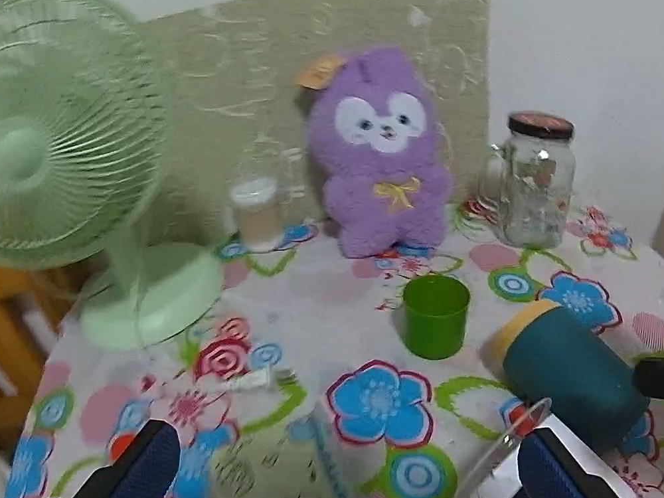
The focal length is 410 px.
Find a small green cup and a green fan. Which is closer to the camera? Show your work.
Small green cup: at (436, 301), depth ~ 32.7 cm
Green fan: at (45, 124), depth ~ 18.7 cm
Depths: 18.7 < 32.7
Closer to the camera: green fan
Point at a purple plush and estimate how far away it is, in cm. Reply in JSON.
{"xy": [374, 127], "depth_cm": 37.2}
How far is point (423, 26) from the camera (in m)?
0.38
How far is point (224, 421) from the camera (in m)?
0.28
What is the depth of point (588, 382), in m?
0.22
